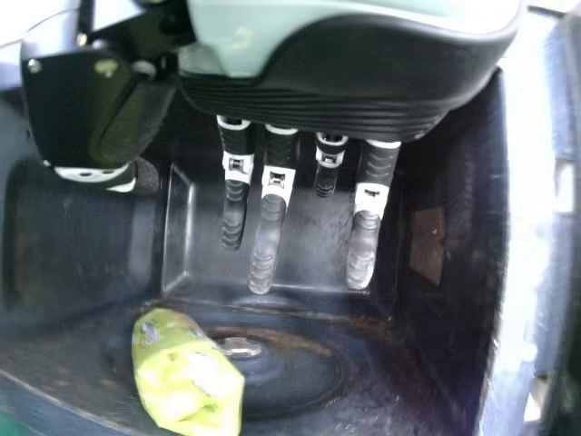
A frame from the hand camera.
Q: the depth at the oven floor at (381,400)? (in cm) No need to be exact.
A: Estimated at 19 cm.
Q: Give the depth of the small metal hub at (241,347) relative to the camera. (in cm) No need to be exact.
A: 27 cm, roughly.
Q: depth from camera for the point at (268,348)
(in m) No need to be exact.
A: Around 0.28 m.
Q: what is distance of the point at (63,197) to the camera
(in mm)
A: The camera is 246 mm from the point at (63,197).
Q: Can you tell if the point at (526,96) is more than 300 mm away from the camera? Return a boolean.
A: False
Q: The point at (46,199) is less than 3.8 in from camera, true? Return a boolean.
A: False
